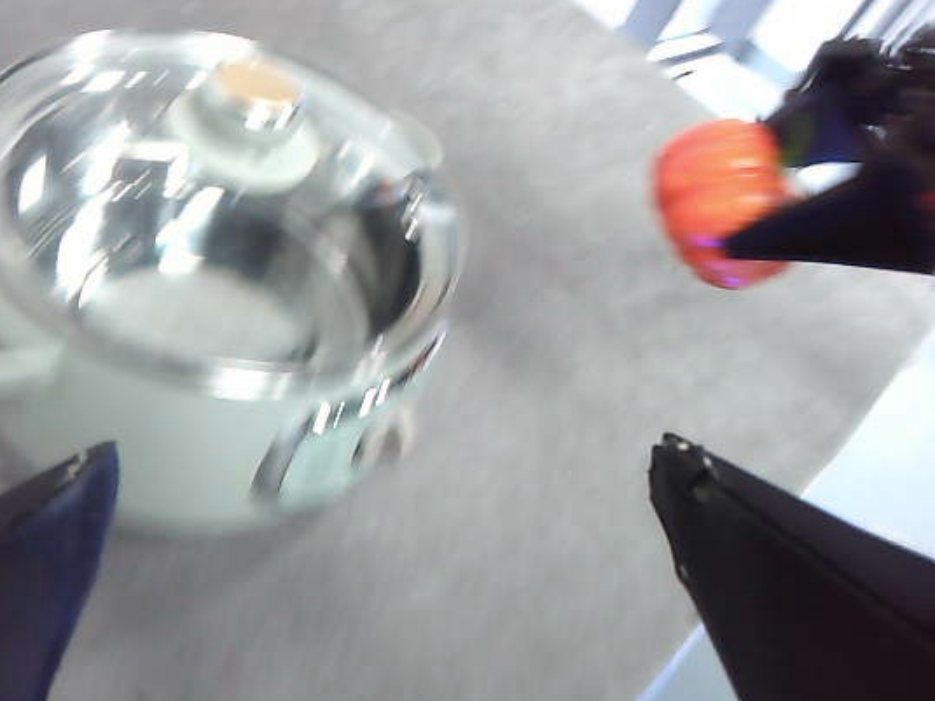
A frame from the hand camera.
To bring the tool in line with the lid at (198,207), nudge it left.
In the gripper's forward direction, the gap from the tips to the lid at (198,207) measures 35.3 cm.
